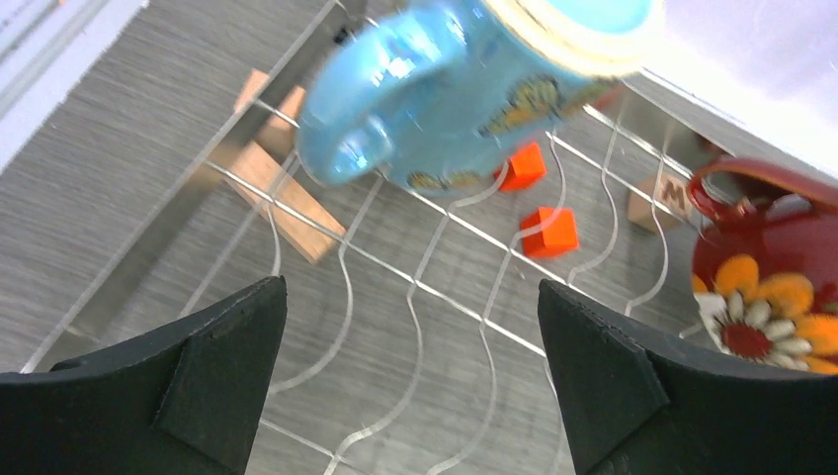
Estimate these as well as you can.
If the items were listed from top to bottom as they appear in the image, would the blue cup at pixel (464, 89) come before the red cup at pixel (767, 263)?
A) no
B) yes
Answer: B
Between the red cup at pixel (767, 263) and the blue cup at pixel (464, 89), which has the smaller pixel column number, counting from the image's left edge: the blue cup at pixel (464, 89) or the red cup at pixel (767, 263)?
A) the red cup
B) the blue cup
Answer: B
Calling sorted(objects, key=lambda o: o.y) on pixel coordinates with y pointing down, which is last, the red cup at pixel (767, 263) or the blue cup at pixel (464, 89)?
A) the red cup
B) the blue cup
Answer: A
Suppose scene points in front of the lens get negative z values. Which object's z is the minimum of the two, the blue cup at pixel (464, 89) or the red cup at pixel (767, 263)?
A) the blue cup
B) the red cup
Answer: B
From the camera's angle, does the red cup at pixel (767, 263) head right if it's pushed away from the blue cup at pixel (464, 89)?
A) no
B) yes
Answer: B
